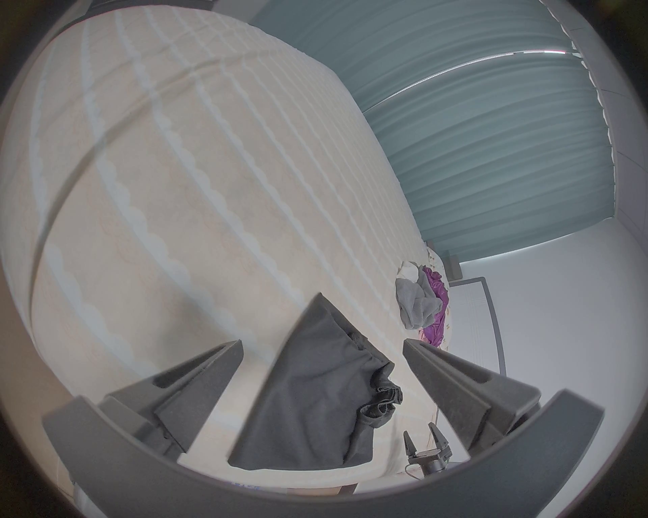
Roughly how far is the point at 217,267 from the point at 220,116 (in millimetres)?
204

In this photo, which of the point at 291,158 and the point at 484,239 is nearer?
the point at 291,158

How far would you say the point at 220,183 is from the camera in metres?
0.166

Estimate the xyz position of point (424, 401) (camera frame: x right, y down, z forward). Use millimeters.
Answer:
(455, 640, 585)

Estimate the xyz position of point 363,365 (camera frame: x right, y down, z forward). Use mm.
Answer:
(69, 182, 268)

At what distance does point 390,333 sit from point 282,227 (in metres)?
0.376

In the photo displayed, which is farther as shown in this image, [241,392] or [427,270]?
[427,270]

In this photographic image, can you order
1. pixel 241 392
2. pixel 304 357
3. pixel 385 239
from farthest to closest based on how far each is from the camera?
pixel 385 239 → pixel 304 357 → pixel 241 392

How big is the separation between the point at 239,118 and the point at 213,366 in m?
0.296

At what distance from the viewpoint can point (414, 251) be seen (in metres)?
0.864

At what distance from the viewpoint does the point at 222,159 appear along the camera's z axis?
17.0 cm

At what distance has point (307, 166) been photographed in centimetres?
29.9

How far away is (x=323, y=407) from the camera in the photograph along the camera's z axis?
184 millimetres

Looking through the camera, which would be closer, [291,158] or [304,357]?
[304,357]

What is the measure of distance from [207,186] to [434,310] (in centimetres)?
62.1

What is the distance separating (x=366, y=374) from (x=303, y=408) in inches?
5.93

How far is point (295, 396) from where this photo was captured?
16.1 cm

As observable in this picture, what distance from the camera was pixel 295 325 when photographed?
20.3 cm

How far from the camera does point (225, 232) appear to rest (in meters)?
0.163

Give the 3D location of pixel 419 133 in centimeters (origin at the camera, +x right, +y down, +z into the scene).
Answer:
(74.4, -98.1, 106.8)

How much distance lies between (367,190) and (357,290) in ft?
1.092

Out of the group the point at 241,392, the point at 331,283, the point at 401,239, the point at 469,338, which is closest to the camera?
the point at 241,392

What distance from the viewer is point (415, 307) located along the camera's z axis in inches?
19.15
